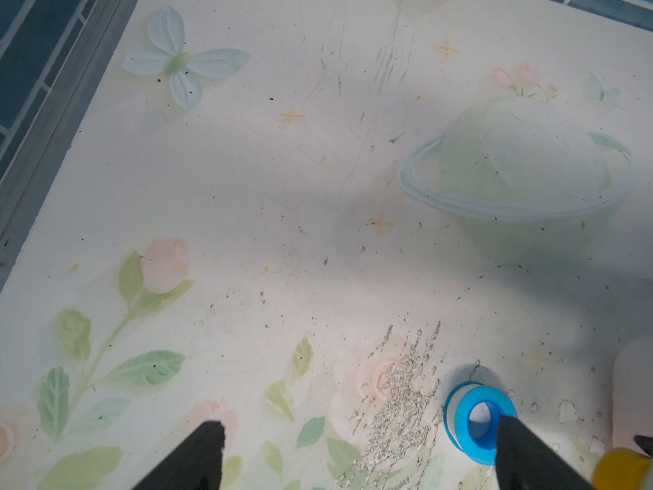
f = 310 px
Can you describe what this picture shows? A gripper reaches toward a small blue and white ring-shaped object on a scuffed white floral surface, with a clear, rounded item farther back and a partly visible white and yellow object at the right edge.
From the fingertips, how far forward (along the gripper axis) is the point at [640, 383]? About 117 mm.
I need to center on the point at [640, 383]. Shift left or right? Right.
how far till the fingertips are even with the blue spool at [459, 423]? About 97 mm.
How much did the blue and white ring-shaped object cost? Can't tell from the photo.
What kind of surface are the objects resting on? They are on a worn white surface decorated with pastel flowers and leaves.
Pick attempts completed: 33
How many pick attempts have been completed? 33 pick attempts have been completed.
